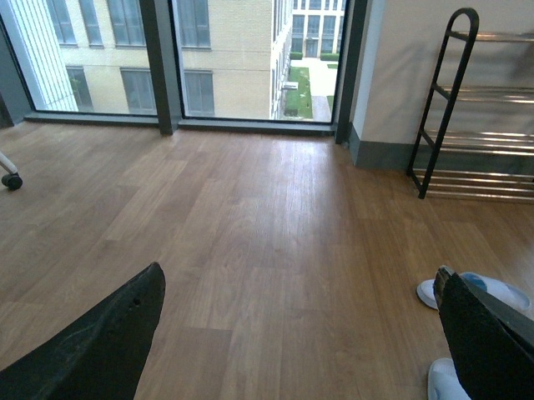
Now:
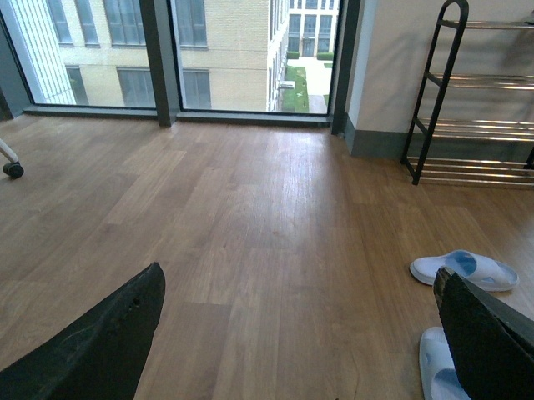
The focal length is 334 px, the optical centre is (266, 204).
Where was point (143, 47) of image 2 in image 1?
[145, 48]
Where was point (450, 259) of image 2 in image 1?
hidden
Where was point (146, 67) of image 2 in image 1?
[149, 69]
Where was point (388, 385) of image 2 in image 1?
out of view
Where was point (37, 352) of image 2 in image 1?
on the gripper
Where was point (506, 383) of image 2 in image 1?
on the gripper
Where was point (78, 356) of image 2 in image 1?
on the gripper
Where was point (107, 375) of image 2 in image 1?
on the gripper
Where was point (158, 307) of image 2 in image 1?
on the gripper
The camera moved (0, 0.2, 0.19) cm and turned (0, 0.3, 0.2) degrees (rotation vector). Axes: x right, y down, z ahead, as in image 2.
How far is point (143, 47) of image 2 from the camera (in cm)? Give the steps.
Same point in image 1: (145, 48)
Lens distortion: small
Without the rotation = (145, 48) rotated by (0, -0.3, -0.2) degrees = (142, 48)
Disparity in x = 142 − 143 = -1 px, too small to triangulate
Depth ≈ 167.8 cm
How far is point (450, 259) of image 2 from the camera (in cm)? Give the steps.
Same point in image 1: hidden, so can't triangulate
Depth ≈ 77.7 cm
